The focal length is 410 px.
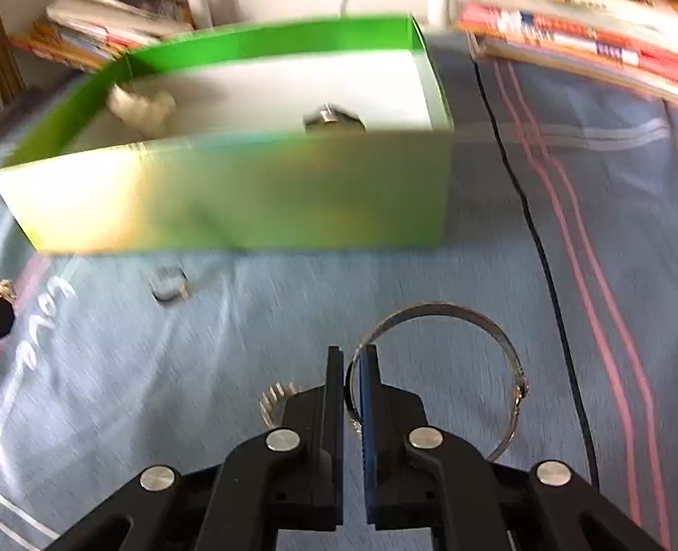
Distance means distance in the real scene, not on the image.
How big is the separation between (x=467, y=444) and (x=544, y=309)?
130 mm

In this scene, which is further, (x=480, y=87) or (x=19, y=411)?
(x=480, y=87)

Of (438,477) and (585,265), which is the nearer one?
(438,477)

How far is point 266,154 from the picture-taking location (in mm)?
173

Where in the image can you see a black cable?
(547, 272)

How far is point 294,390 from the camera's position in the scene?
0.170 meters

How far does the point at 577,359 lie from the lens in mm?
163

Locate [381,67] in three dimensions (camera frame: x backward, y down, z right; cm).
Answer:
(-31.9, -17.7, 3.5)

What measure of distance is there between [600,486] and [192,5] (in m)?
0.672

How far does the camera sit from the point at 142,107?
0.282 metres

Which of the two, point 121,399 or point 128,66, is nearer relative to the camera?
point 121,399

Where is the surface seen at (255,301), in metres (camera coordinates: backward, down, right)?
(-0.203, 0.013, -0.042)

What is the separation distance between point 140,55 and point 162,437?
0.336 metres

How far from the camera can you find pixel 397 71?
0.317 meters

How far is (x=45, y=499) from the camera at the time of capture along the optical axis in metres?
0.134

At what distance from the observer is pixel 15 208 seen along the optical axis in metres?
0.205

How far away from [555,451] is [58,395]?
233 mm

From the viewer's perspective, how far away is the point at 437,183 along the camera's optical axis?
0.180m
